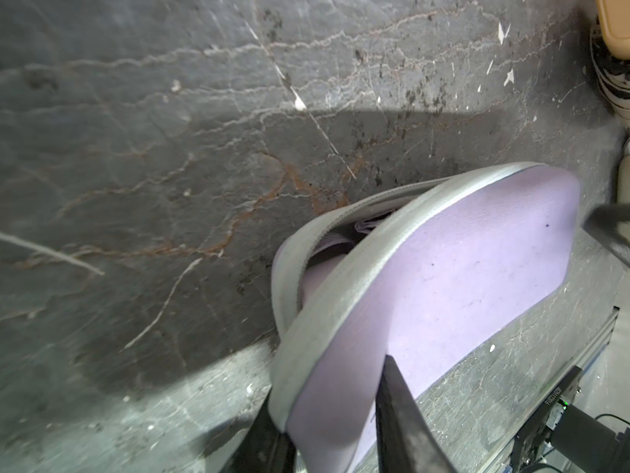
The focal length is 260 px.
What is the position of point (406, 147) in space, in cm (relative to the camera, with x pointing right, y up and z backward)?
(4.4, 4.0, -12.0)

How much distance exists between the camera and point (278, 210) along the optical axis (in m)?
0.100

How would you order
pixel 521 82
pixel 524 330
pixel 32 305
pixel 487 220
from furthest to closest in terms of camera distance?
pixel 524 330
pixel 521 82
pixel 487 220
pixel 32 305

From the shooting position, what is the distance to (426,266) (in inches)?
3.40

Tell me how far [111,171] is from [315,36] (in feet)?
0.241

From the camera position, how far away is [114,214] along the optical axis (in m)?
0.078

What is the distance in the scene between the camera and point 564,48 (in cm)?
16.4

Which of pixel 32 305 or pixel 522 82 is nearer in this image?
pixel 32 305

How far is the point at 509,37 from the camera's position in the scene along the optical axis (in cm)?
13.5

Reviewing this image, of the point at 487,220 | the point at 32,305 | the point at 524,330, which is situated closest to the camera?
the point at 32,305

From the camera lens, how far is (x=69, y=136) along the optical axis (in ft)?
0.229

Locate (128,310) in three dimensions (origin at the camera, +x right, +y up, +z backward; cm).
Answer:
(-5.6, -2.1, -8.6)

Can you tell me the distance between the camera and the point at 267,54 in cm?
8.4

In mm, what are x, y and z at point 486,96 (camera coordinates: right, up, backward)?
(97, 74, -138)

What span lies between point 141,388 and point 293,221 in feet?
0.235

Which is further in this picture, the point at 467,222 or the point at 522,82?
the point at 522,82

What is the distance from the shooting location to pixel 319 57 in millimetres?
91

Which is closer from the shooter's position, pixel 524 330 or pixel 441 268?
pixel 441 268

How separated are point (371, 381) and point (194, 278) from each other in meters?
0.064

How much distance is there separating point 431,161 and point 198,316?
0.401 ft

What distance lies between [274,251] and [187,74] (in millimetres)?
58

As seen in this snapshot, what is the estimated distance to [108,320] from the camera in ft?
0.277

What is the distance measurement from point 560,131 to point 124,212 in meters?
0.283
